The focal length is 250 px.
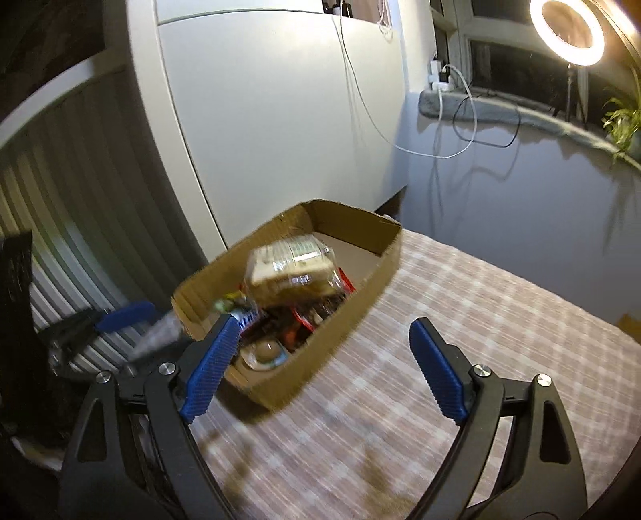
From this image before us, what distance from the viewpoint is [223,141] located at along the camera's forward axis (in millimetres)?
305

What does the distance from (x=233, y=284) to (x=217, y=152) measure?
0.187 meters

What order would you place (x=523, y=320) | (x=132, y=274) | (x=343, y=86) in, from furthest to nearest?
(x=343, y=86)
(x=132, y=274)
(x=523, y=320)

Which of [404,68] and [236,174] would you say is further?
[404,68]

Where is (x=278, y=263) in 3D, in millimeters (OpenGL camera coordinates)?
(-41, -10, -232)

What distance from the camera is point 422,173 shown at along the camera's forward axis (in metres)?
0.720

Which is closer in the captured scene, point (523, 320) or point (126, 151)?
point (523, 320)

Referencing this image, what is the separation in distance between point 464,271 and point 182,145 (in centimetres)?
41.1

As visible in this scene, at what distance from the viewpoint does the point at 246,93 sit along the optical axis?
0.972ft

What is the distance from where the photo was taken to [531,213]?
19.87 inches

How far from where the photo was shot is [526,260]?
57.7cm

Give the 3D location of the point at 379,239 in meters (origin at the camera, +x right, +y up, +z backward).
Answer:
(0.078, 0.019, -0.331)

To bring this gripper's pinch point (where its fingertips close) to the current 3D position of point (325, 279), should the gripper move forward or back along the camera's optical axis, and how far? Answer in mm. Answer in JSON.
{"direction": "forward", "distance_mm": 92}

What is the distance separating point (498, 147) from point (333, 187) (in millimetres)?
470

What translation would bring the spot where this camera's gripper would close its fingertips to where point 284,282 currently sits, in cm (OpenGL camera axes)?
(-3.4, 1.1, -8.4)

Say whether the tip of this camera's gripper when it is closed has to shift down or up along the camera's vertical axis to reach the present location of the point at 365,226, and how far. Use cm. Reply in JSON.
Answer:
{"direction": "up", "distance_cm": 7.4}

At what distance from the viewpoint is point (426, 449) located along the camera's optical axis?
0.487 ft

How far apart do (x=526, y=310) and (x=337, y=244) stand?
293 millimetres

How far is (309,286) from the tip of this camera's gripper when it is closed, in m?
0.090

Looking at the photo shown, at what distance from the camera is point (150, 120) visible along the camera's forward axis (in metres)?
0.210

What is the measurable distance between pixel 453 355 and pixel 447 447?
0.160 meters

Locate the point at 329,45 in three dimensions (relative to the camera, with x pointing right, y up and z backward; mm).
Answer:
(14, 397, -349)

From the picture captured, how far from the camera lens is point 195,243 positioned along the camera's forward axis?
333 millimetres

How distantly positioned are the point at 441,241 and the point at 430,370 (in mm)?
821

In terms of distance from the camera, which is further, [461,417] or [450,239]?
[450,239]

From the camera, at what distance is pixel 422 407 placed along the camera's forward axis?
18.2cm

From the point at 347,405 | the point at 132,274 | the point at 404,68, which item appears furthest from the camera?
the point at 404,68
